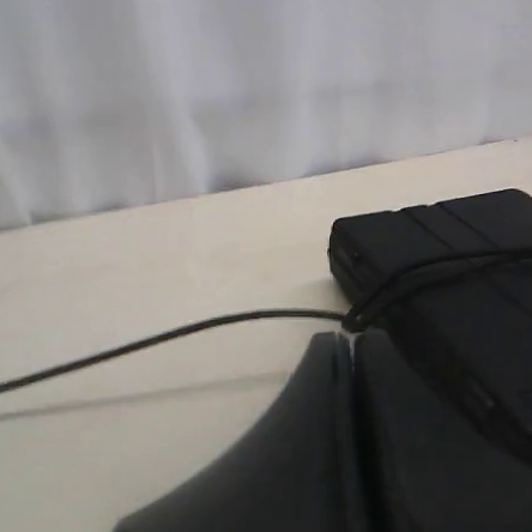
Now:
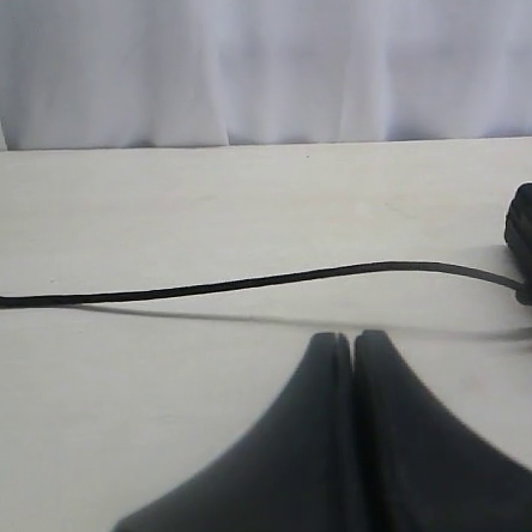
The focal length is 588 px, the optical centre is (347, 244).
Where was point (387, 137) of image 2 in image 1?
[208, 189]
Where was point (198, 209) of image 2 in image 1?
[1, 302]
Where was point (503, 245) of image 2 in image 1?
[330, 277]
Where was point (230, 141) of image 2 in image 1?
[33, 220]
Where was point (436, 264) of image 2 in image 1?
[269, 310]
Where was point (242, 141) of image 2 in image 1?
[48, 218]
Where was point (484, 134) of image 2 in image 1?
[303, 173]
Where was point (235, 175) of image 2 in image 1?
[43, 256]
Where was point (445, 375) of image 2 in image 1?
hidden
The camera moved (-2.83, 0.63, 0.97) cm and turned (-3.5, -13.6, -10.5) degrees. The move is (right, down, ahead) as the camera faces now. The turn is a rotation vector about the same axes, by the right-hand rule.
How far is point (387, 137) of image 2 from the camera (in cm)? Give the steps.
In image 1: (208, 189)
Lens distortion: small
Without the rotation = (208, 189) rotated by (3.5, 13.6, 10.5) degrees = (364, 143)
Disparity in x = 364 - 387 = -23 px
Pixels from centre = 364 - 347 = 17 px
Depth = (focal length · move right - pixels from centre · move ahead) / disparity = (588 · (-2.83) - 17 · 0.97) / (-23) = (-1664.04 - 16.49) / (-23) = -1680.53 / (-23) = 73.1 cm
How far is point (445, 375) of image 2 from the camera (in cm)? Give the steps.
In image 1: hidden, so can't triangulate
Depth by eye ≈ 39.2 cm
